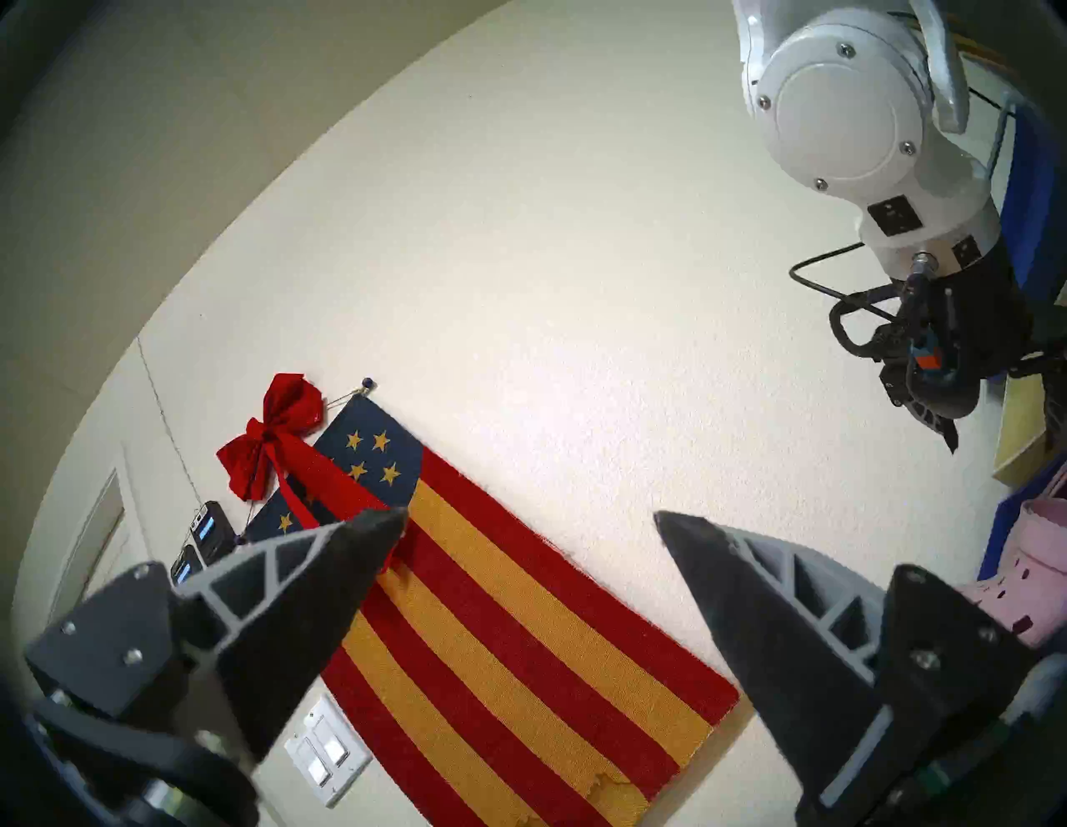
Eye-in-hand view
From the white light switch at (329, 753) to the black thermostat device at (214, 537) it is 45.4 cm.
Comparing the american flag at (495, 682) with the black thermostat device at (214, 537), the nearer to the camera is the american flag.
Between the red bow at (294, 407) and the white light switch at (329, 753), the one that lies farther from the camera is the red bow.
